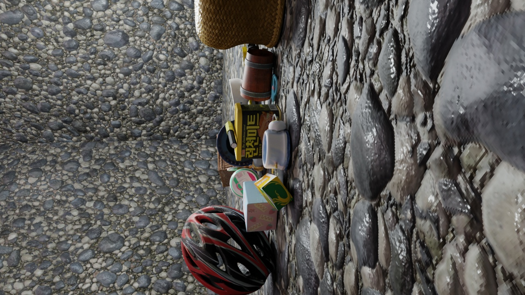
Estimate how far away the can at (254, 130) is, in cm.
89.8
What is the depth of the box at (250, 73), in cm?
124.8
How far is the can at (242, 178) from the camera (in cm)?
113.6
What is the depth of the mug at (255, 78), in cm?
95.6
